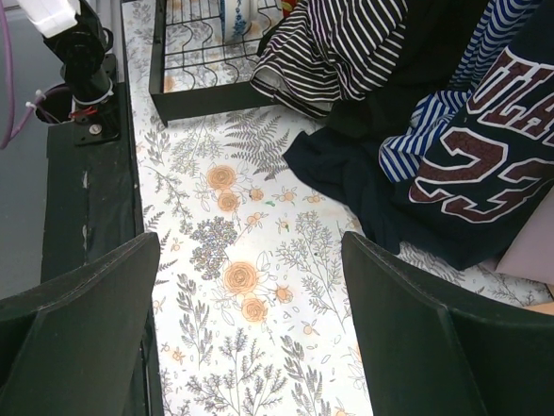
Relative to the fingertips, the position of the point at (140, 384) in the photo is lower.
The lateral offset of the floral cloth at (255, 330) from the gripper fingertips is 4mm right.
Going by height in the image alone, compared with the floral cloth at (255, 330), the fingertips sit higher.
